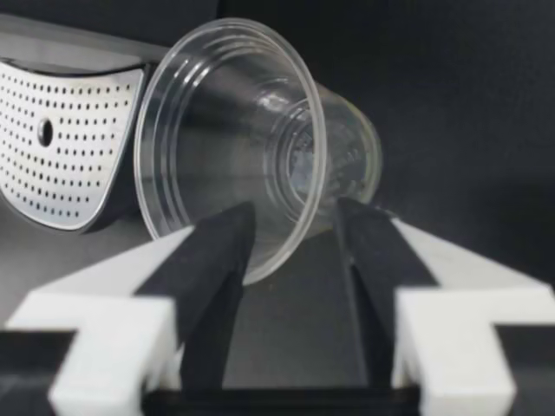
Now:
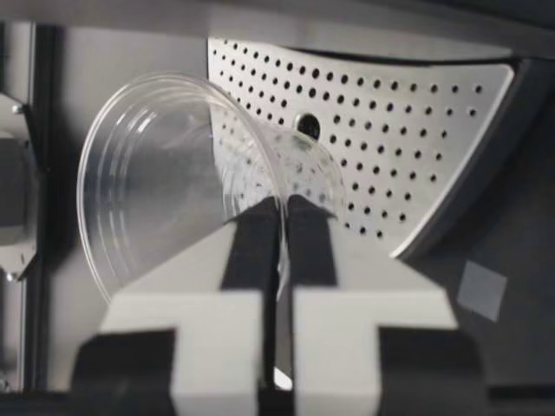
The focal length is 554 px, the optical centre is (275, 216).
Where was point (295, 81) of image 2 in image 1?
[38, 96]
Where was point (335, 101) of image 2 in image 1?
[60, 108]
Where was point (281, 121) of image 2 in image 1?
[31, 128]
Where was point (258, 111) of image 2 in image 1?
[18, 122]
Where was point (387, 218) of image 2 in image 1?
[91, 186]
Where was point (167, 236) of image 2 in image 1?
out of view
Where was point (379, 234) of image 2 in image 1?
[89, 200]
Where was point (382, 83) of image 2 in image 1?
[84, 91]
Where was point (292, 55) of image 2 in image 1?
[35, 77]
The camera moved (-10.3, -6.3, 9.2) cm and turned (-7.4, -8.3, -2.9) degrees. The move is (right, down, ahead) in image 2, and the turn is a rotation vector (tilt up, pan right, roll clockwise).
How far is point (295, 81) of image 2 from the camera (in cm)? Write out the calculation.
In image 1: (38, 96)
Lens distortion: small
With the camera's turn undone = (38, 96) rotated by (7.4, 8.3, 2.9) degrees = (129, 17)
Shift in x = 129 - 295 = -166 px
Pixels from centre = 129 - 275 = -146 px
Depth = (focal length * move right - pixels from centre * move ahead) / shift = (554 * (-10.3) - (-146) * 9.2) / (-166) = (-5706.2 - (-1343.2)) / (-166) = -4363 / (-166) = 26.3 cm
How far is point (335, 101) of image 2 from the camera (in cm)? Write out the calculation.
In image 1: (60, 108)
Lens distortion: small
With the camera's turn undone = (60, 108) rotated by (7.4, 8.3, 2.9) degrees = (150, 29)
Shift in x = 150 - 335 = -185 px
Pixels from centre = 150 - 275 = -125 px
Depth = (focal length * move right - pixels from centre * move ahead) / shift = (554 * (-10.3) - (-125) * 9.2) / (-185) = (-5706.2 - (-1150)) / (-185) = -4556.2 / (-185) = 24.6 cm
